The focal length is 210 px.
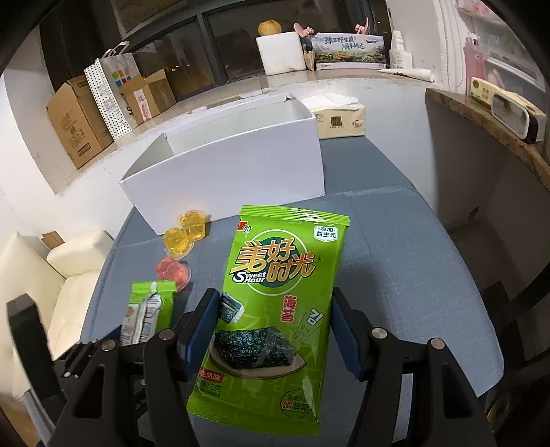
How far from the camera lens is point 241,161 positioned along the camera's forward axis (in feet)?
0.81

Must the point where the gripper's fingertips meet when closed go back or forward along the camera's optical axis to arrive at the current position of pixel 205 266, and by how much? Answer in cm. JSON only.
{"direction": "forward", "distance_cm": 13.2}

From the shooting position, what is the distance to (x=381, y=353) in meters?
0.06

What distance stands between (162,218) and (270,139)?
203 millimetres

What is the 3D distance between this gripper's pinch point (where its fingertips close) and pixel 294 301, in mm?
21

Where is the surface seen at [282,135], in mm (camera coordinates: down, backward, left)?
(-118, -224, -13)

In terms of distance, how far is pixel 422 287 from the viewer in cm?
17.6

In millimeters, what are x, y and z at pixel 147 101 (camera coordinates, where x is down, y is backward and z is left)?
(-554, -616, 500)

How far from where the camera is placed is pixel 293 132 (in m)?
0.22

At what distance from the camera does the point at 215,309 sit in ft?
0.35

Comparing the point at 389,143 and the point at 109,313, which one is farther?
the point at 389,143

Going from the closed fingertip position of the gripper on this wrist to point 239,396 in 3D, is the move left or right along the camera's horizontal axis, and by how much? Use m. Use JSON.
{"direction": "left", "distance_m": 0.018}

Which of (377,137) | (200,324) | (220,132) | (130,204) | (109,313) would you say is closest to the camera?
(200,324)

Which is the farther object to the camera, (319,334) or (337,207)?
(337,207)

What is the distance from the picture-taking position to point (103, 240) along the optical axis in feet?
2.21

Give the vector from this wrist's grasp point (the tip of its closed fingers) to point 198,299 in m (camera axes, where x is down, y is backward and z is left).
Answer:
(0.036, -0.101, 0.086)

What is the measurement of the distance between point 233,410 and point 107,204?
80.7 cm

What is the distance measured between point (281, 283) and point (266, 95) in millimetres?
474

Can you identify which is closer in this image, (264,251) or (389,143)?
(264,251)

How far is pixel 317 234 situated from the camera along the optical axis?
0.432 ft

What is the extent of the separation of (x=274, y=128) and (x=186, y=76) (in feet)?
3.10

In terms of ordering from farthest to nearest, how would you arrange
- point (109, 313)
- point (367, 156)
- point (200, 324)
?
point (367, 156), point (109, 313), point (200, 324)

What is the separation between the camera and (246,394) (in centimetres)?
9.0

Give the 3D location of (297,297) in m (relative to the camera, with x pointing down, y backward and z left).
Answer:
(0.033, -0.113, -0.015)

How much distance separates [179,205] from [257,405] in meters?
0.27

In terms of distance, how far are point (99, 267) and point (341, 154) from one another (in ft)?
3.33

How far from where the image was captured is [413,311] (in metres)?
0.16
